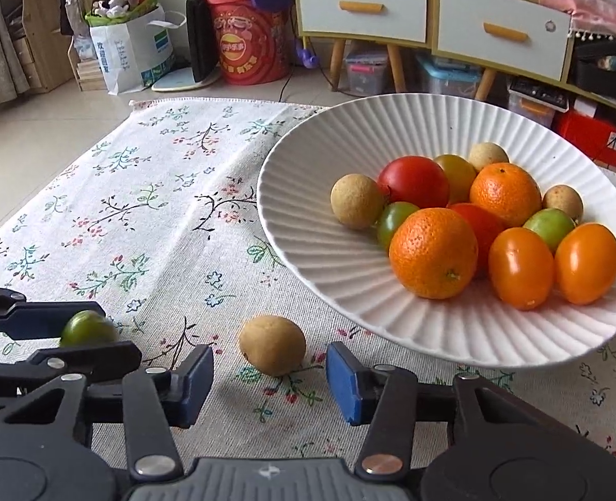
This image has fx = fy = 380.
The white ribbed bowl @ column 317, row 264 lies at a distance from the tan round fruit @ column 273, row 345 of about 3.6 centimeters.
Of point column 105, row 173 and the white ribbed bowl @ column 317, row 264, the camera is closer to the white ribbed bowl @ column 317, row 264.
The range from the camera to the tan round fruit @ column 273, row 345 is 14.5 centimeters.
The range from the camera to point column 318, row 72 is 123.0 centimeters.
